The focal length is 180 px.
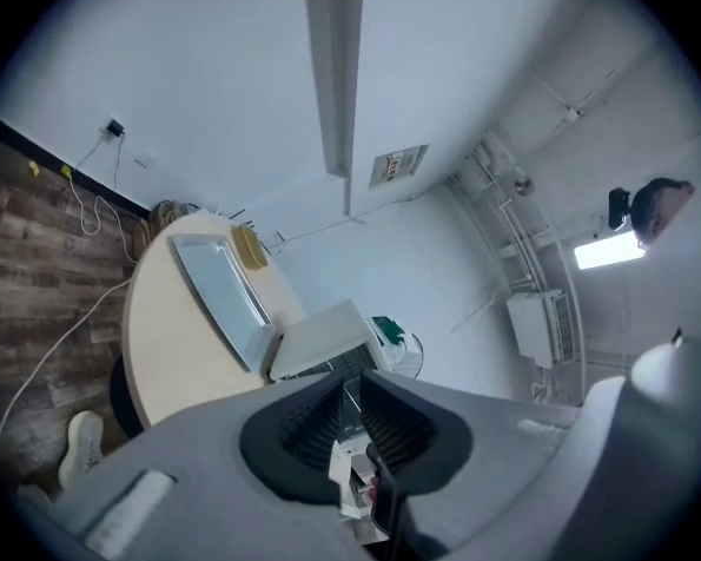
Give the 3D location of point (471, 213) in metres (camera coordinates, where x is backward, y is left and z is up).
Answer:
(-2.089, -1.664, 0.926)

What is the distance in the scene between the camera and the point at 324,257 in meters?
1.99

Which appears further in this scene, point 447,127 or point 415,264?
point 415,264

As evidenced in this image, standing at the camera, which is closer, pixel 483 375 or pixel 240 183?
pixel 240 183

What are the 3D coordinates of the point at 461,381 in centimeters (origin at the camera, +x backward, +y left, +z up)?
(-190.8, -144.4, -131.7)

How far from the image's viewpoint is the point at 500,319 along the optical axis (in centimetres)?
202.8

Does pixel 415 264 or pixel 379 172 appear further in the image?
pixel 415 264

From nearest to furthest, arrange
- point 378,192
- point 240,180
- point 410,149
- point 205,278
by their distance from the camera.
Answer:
1. point 205,278
2. point 240,180
3. point 410,149
4. point 378,192

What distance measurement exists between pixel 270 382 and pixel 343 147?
1506mm

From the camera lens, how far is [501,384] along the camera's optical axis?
75.30 inches

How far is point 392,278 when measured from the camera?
202.8 cm

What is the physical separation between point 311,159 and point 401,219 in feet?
4.38

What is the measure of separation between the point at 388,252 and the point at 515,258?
188.8 cm

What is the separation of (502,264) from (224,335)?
293.4 cm

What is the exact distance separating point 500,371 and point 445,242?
2050 millimetres

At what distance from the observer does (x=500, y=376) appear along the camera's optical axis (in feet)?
6.33

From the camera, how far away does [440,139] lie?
1.26m

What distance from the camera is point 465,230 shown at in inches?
84.90

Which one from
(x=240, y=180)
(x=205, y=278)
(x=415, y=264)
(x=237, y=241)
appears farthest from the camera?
(x=415, y=264)

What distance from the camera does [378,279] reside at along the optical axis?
2013 millimetres

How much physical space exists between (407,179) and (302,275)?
1572 mm

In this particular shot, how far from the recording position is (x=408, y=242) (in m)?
2.10

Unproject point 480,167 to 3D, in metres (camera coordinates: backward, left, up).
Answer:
(-1.621, -1.521, 1.341)
